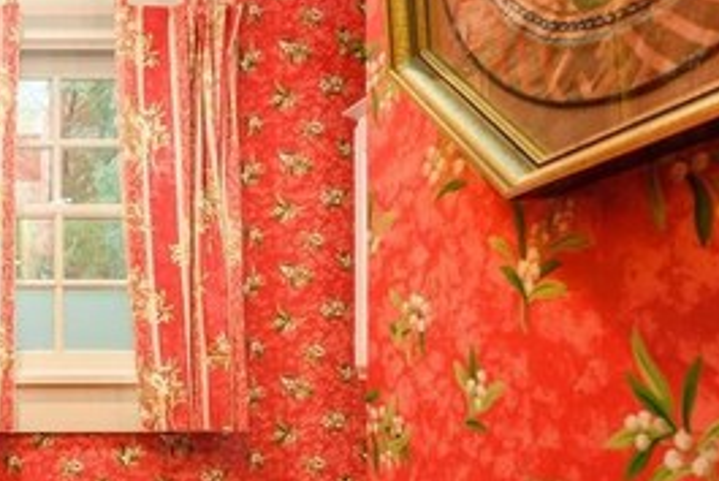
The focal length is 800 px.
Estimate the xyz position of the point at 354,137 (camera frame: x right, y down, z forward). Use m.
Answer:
(-0.04, -0.31, 2.64)

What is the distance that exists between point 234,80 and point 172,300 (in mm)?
705

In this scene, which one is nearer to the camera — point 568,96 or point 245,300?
point 568,96

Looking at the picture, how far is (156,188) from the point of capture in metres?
2.38

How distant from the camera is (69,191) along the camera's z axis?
247 centimetres

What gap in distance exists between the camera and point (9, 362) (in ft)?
7.10

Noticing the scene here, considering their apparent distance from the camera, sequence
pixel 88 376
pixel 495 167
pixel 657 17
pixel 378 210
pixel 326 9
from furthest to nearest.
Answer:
pixel 326 9 → pixel 88 376 → pixel 378 210 → pixel 495 167 → pixel 657 17

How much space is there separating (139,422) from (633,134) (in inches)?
78.5

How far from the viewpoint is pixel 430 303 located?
858 millimetres

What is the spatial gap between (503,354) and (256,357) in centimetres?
181

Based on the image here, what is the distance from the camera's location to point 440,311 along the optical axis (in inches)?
33.0

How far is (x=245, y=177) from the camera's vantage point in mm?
2556

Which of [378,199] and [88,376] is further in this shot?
[88,376]

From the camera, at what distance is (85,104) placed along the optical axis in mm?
2533

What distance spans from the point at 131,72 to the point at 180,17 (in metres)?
0.23

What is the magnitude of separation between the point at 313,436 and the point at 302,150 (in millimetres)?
900

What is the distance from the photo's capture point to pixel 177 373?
2.28m

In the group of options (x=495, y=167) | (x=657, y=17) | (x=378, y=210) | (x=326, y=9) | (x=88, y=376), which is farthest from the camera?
(x=326, y=9)

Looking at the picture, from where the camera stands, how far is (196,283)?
7.70ft

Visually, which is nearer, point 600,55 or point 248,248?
point 600,55

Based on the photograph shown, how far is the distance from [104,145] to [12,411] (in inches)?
34.9

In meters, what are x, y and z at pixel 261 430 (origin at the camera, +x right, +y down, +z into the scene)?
(-0.30, 0.59, 2.44)

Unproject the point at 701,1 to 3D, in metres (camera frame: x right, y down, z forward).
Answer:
(0.18, -0.13, 0.53)
